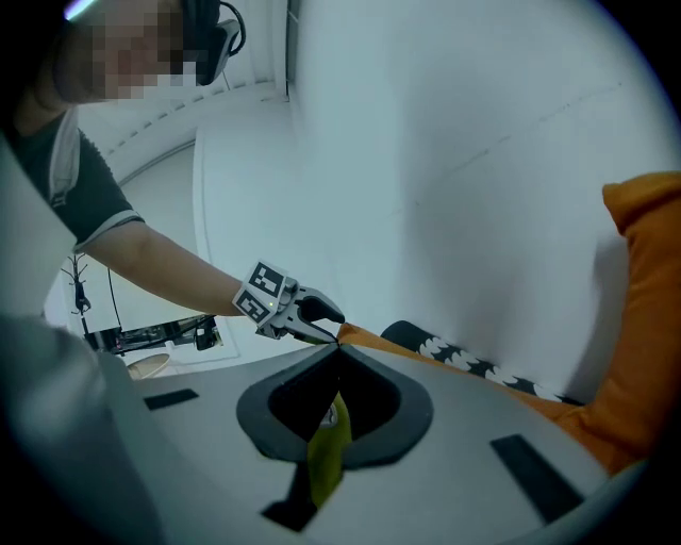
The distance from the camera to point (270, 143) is 105 cm.
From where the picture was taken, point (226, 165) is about 98 cm away.
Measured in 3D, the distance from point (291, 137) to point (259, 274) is 143 cm.
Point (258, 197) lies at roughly 105 cm from the camera.
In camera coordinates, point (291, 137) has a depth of 108 cm.
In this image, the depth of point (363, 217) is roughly 49 cm.
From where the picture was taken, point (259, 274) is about 24 cm away.
